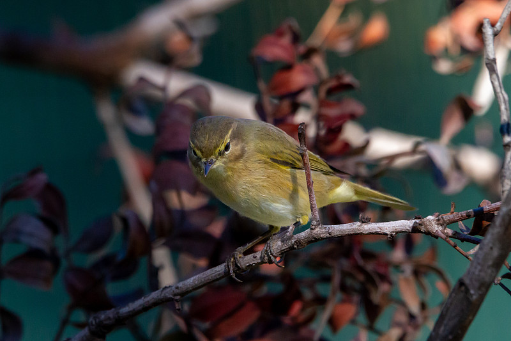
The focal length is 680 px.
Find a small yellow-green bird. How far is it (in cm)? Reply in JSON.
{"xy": [266, 171], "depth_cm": 32.5}
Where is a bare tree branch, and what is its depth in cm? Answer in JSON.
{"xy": [352, 132], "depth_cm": 42.3}
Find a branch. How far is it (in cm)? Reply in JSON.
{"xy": [259, 257], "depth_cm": 26.2}
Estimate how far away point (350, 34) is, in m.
0.426
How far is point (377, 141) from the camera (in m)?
0.419
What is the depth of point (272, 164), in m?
0.329
